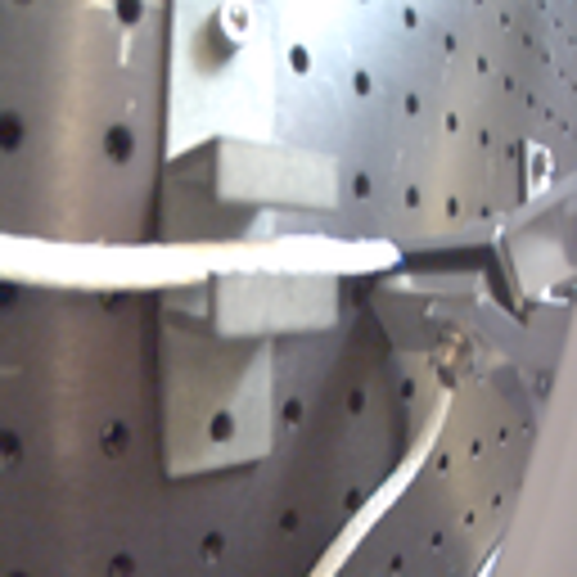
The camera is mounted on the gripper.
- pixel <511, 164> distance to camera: 202 mm.
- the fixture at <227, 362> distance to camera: 111 mm.
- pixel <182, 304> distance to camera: 100 mm.
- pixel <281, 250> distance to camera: 109 mm.
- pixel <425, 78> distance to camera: 161 mm.
